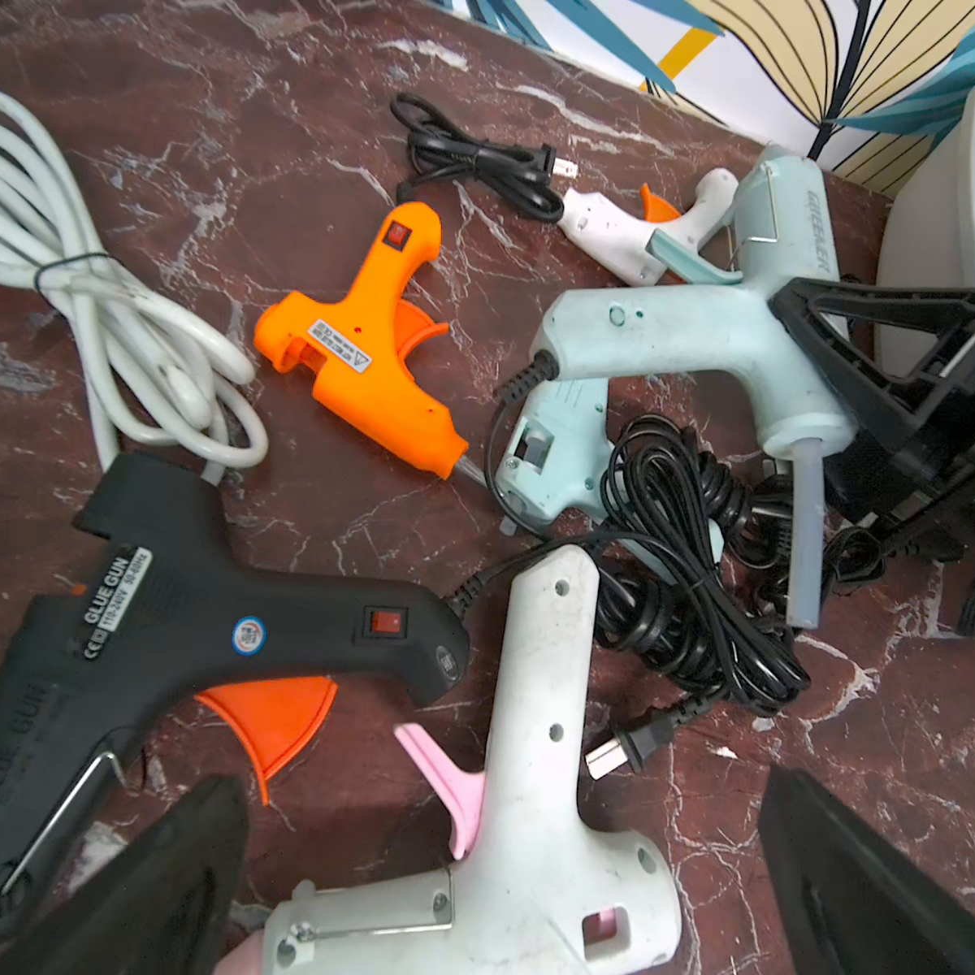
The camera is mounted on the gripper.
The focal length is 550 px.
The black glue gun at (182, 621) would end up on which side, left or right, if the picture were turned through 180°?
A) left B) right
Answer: B
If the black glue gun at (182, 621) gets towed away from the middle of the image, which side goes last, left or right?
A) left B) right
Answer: B
